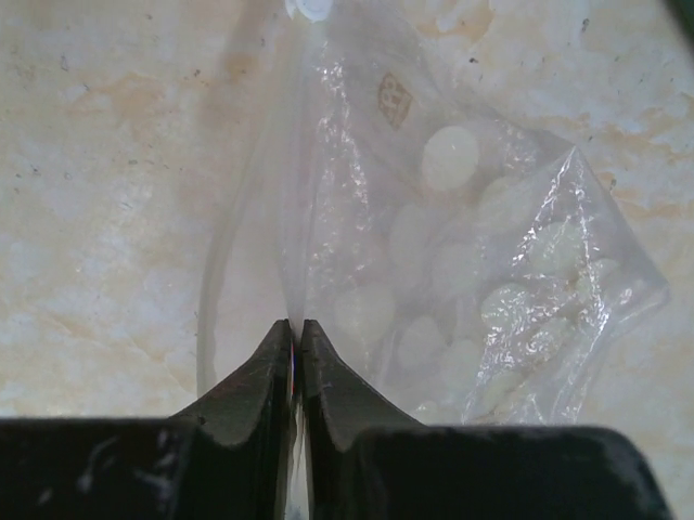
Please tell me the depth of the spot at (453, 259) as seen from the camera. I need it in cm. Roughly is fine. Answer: 26 centimeters.
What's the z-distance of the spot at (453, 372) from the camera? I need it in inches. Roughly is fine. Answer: 11 inches.
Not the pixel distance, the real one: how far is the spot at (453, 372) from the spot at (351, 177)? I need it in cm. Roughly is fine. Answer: 13 centimeters.
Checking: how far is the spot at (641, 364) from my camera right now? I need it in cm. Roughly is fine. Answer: 31 centimeters.
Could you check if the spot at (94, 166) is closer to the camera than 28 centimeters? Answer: Yes.
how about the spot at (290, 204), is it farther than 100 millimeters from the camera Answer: Yes.
